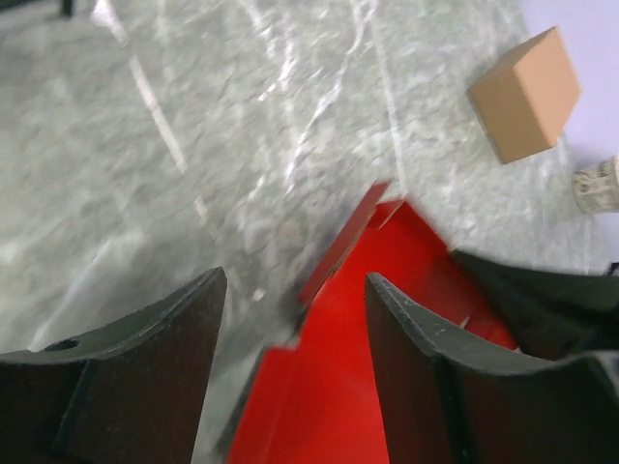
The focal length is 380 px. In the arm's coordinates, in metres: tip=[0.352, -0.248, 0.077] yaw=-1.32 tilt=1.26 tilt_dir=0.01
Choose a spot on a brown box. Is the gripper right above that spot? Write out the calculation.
Brown box: at (525, 99)
Going straight down, the gripper lands at: (226, 295)
Error right in the image ≈ 0.271 m
Error up in the image ≈ 0.212 m
Image right, in the arm's axes = (cos(yaw), sin(yaw)) = (cos(-1.32), sin(-1.32)) = (0.248, -0.969)
Image up, in the arm's axes = (-sin(yaw), cos(yaw)) = (0.969, 0.248)
Move = error right * image right + error up * image up = 0.271 * (0.248, -0.969) + 0.212 * (0.969, 0.248) = (0.273, -0.210) m
Goal = tip + move = (0.352, -0.248) + (0.273, -0.210) = (0.625, -0.458) m
Distance to move = sqrt(0.273^2 + (-0.210)^2) = 0.344 m
Lined up (within 0.02 m)? 0.344 >= 0.02, so no
